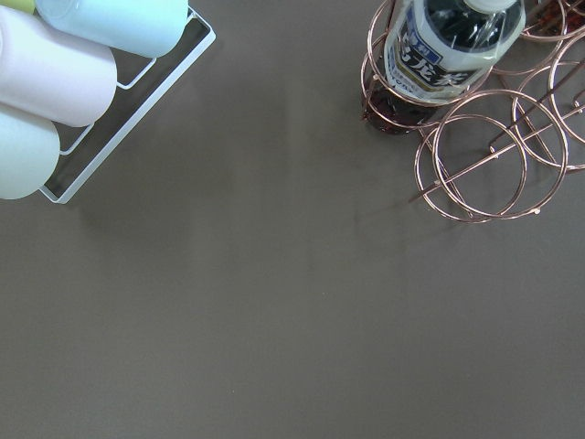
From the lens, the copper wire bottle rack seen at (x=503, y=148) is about 0.394 m away.
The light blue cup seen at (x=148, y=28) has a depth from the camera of 0.314 m.
